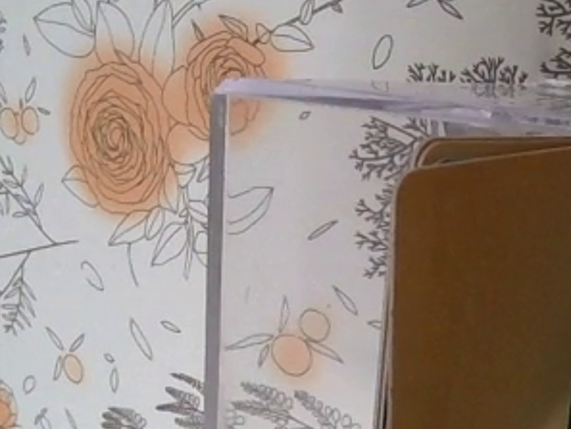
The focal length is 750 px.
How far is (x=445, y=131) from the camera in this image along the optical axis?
0.152 metres

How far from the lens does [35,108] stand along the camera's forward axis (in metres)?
0.233

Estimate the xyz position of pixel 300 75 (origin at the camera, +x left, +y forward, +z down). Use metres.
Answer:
(-0.004, 0.173, -0.031)

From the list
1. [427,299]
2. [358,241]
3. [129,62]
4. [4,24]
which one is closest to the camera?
[427,299]

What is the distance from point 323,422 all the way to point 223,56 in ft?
0.302

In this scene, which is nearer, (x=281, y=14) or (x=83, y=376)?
(x=281, y=14)

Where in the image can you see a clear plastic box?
(212, 362)

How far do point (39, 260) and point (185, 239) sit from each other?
64 millimetres

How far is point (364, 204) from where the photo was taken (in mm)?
168

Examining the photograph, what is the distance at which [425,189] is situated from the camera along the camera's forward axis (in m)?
0.081

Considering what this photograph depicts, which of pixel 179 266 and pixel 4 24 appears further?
pixel 4 24

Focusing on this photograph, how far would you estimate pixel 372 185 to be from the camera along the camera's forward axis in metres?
0.165

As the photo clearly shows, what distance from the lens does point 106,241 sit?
22.3cm

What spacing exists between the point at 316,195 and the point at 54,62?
0.095 m

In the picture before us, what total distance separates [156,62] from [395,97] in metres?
0.072

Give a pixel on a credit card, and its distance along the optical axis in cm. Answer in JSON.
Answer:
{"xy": [485, 326], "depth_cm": 9.3}

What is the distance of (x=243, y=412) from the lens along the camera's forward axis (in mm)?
201

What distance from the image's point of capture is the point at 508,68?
14.2 centimetres

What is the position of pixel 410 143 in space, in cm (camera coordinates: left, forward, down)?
(-2.7, 15.8, -1.5)
